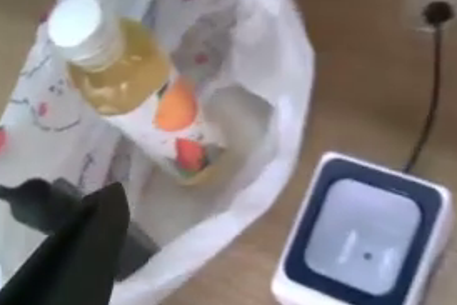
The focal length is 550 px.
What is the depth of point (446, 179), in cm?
41.8
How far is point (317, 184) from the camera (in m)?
0.368
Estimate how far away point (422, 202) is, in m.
0.346
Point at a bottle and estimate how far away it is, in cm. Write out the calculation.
Position in the image: (125, 79)
Opposite edges: (102, 115), (171, 60)
Size in the image = sqrt((171 - 102)**2 + (115 - 60)**2) = 88 px
Real size ~ 5.7 cm
Depth = focal length * real size / size in the image = 550 * 5.7 / 88 = 35.6 cm
